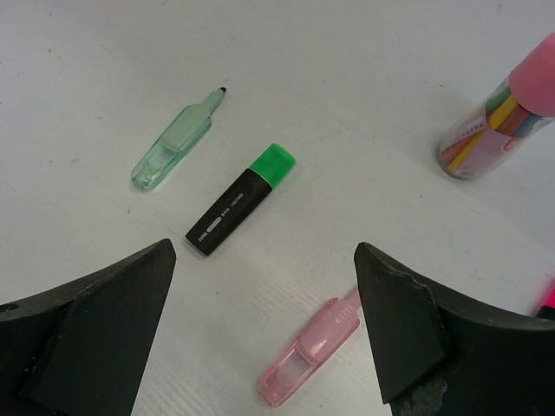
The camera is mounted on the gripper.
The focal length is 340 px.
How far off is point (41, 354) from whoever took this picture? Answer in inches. 2.7 in.
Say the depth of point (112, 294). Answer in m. 0.096 m.
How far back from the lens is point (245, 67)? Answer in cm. 32.5 cm.
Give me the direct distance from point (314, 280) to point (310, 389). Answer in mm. 75 mm.
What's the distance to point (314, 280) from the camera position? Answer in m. 0.258 m.
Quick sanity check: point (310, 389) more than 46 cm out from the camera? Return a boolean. False
